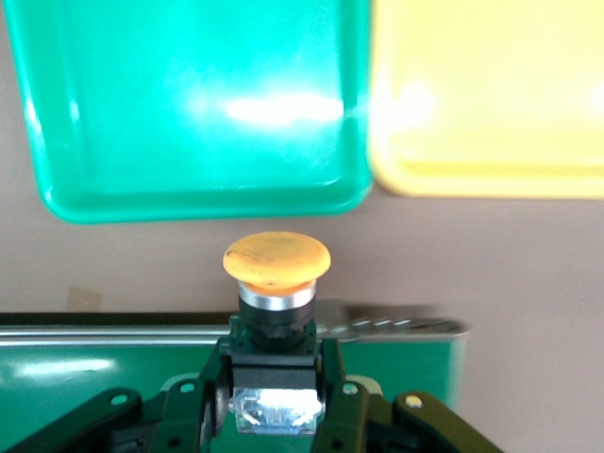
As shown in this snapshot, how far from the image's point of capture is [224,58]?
0.28 metres

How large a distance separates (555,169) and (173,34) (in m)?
0.32

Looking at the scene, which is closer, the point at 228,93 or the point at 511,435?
the point at 228,93

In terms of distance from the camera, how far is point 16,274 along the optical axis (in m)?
0.31

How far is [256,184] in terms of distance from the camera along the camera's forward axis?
0.980 ft

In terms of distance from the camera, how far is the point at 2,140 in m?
0.29

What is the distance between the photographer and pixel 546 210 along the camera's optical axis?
1.004ft

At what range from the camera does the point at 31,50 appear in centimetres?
25.9

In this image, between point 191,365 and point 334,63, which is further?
point 334,63

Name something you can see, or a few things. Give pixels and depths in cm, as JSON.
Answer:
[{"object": "yellow-capped button", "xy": [276, 284], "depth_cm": 12.9}]

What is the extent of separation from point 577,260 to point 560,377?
11.5 cm

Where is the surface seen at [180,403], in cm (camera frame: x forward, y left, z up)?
(10.9, 3.7, -5.3)

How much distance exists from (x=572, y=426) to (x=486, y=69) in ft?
1.12

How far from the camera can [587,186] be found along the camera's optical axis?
279 mm

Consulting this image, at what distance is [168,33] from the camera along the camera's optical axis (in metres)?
0.28

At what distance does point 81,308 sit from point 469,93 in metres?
0.37

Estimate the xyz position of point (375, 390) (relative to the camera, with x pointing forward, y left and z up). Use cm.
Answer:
(16.8, -3.3, -7.5)
